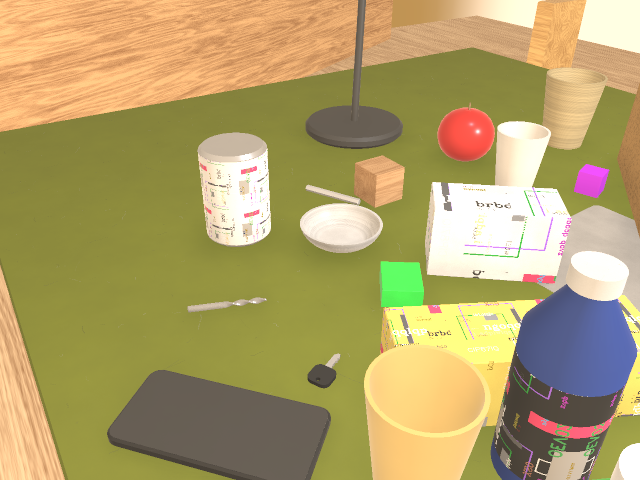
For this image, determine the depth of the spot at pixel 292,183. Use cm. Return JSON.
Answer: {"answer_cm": 78.8}
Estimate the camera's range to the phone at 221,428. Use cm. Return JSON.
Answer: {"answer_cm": 42.6}
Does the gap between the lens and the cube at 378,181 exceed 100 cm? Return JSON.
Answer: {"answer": false}
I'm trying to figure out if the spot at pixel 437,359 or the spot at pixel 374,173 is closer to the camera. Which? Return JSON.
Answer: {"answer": "spot at pixel 437,359"}
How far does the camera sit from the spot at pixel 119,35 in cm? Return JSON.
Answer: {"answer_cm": 283.7}
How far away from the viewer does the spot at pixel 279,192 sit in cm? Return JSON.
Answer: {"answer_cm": 76.5}
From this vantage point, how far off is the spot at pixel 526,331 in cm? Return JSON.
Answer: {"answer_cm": 34.9}
